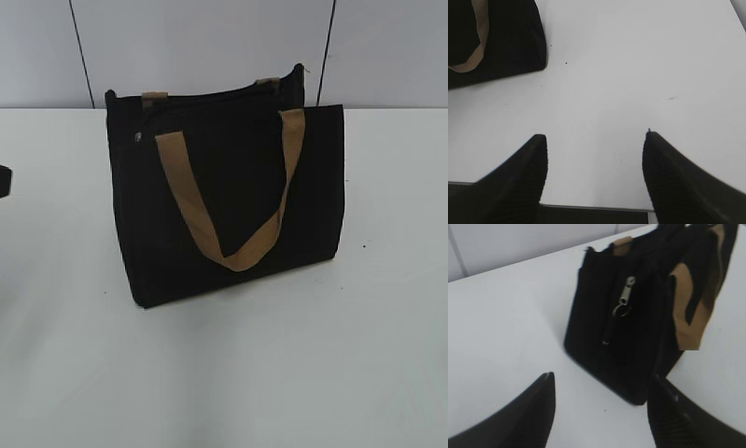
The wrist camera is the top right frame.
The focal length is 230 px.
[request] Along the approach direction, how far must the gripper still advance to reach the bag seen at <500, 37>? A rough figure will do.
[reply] 32 centimeters
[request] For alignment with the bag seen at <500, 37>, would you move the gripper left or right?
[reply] left
